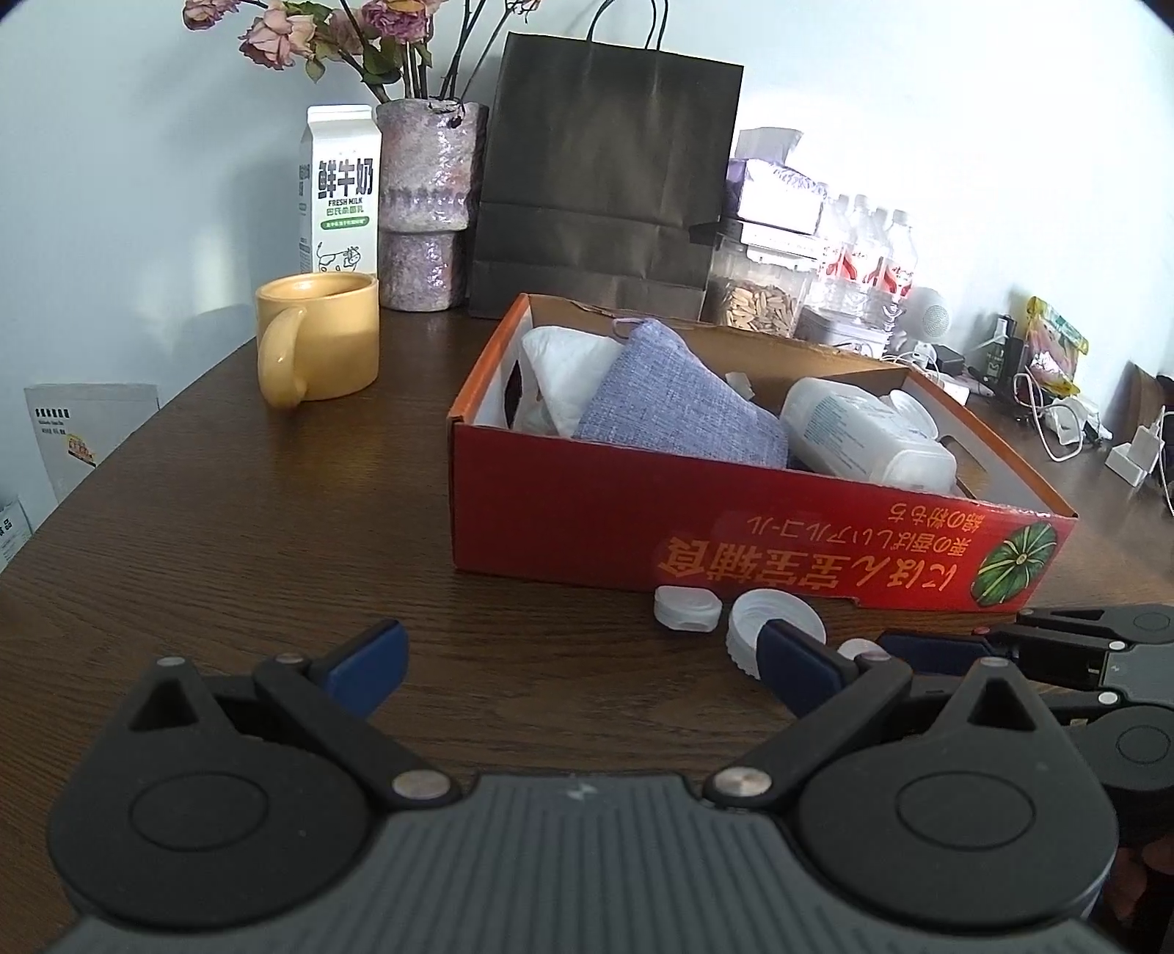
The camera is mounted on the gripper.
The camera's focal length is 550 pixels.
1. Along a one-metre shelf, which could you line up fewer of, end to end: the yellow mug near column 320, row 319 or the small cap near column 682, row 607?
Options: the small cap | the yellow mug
the yellow mug
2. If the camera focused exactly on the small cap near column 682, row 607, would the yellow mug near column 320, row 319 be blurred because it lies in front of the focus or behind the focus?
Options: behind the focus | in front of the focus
behind the focus
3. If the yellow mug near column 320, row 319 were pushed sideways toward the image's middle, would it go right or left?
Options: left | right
right
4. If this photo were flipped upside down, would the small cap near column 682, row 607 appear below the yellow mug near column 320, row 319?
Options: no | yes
no
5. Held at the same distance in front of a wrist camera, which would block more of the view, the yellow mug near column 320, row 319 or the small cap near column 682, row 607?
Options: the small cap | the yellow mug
the yellow mug
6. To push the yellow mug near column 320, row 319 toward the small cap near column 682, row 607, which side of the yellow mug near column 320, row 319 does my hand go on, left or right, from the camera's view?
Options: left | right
left
